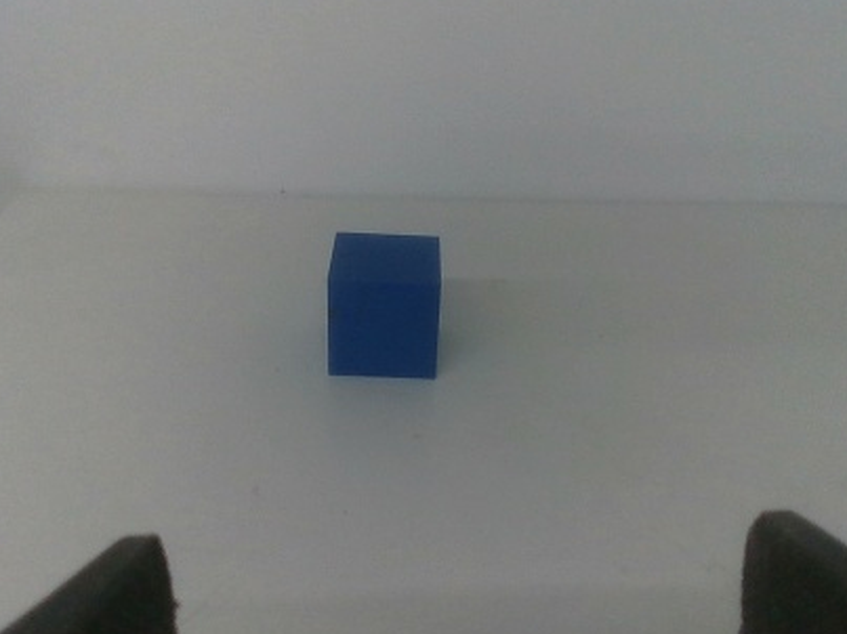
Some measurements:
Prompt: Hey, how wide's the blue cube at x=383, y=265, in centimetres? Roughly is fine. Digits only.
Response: 5

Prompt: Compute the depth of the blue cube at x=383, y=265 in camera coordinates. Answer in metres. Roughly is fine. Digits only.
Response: 0.42

